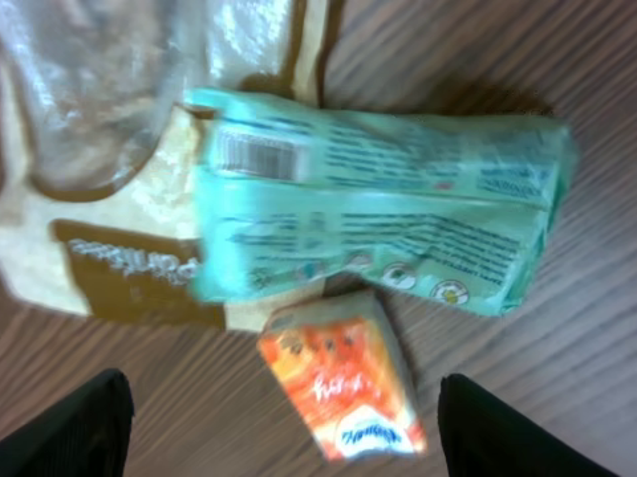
### Are the gripper's fingertips right or left of the orange packet at pixel (327, 343) from this viewpoint?
Options: right | left
left

### How do I get the orange packet at pixel (327, 343) to the location of the pale green packet at pixel (409, 200)? Answer in camera directions: left/right, up/down, forward/back.
Options: 2.3 cm to the left, 5.5 cm down, 4.0 cm back | 2.3 cm to the right, 5.5 cm up, 4.0 cm back | 2.3 cm to the right, 5.5 cm down, 4.0 cm back | 2.3 cm to the left, 5.5 cm up, 4.0 cm back
2.3 cm to the right, 5.5 cm up, 4.0 cm back

